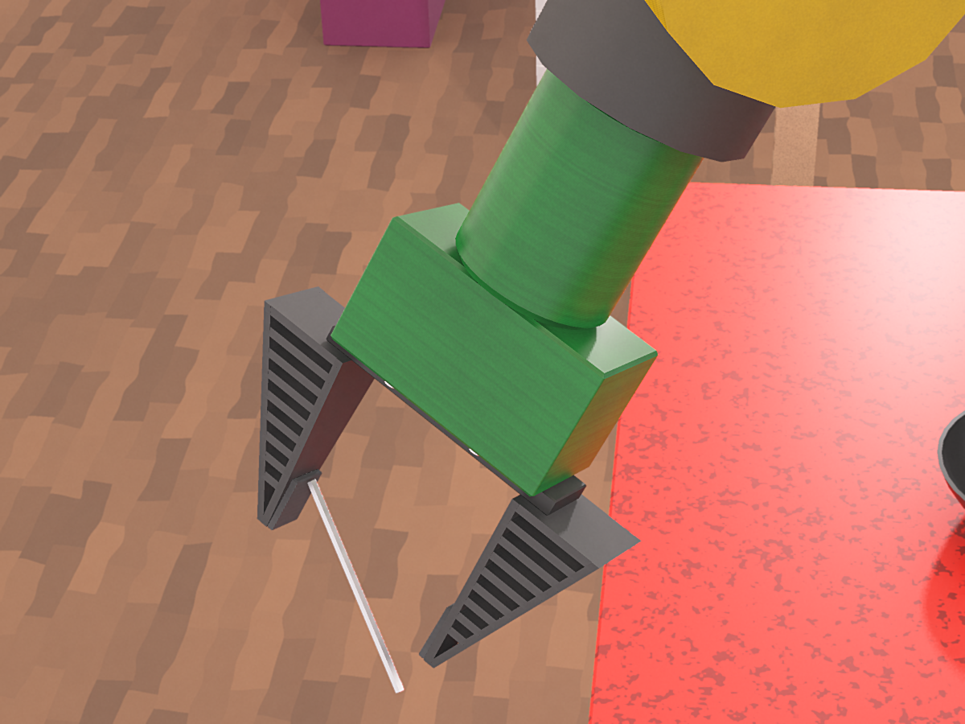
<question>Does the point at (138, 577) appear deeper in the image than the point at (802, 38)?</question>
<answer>Yes.</answer>
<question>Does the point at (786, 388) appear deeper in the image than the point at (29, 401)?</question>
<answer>No.</answer>
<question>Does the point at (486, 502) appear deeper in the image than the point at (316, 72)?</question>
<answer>No.</answer>
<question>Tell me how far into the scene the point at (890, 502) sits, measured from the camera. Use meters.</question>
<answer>1.23</answer>
